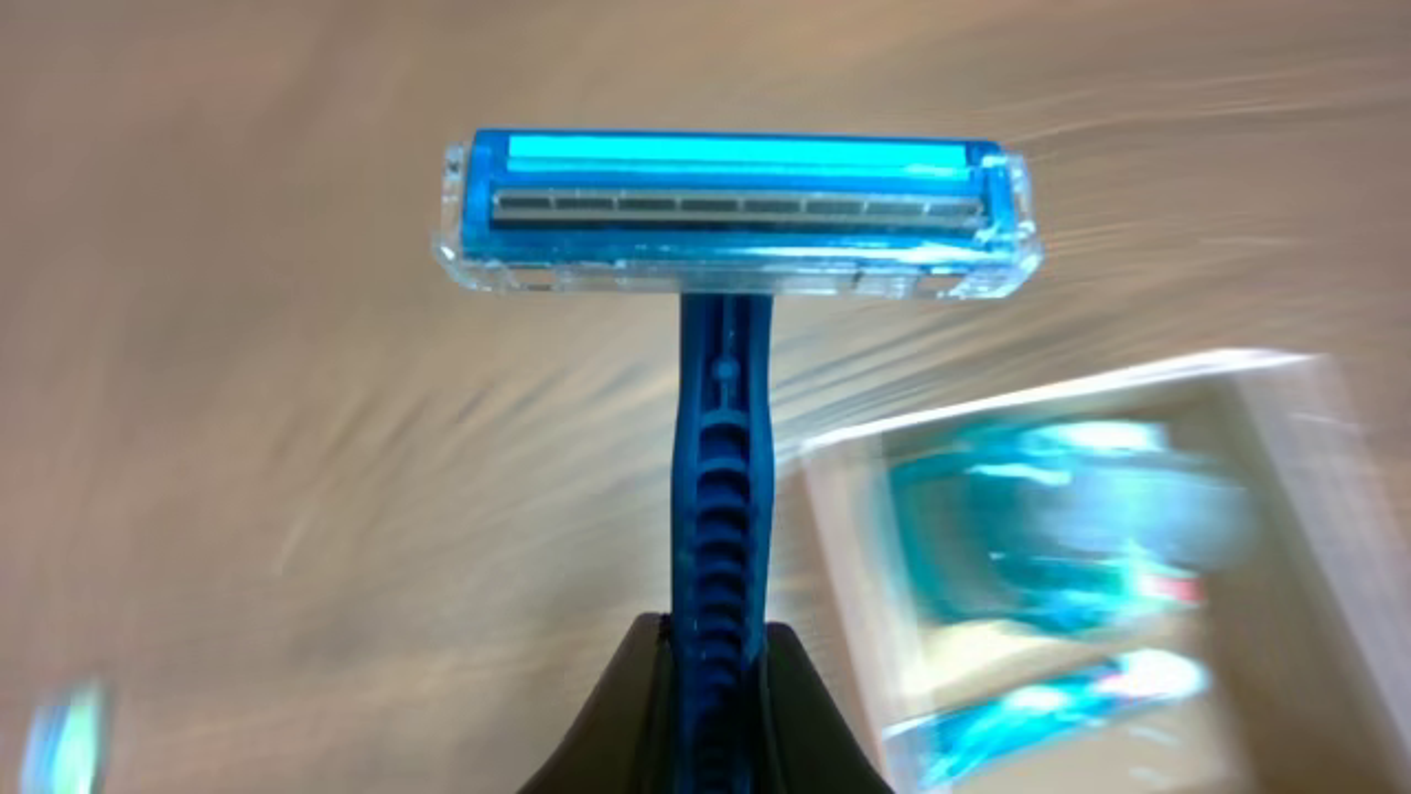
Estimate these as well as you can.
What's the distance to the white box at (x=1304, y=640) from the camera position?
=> 34.7 cm.
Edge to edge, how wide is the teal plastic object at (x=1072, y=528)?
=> 10.3 cm.
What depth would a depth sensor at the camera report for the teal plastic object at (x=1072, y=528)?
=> 35.3 cm.
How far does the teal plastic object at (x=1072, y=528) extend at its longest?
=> 18.1 cm.
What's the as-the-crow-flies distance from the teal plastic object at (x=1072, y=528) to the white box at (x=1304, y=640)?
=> 12.4 cm.
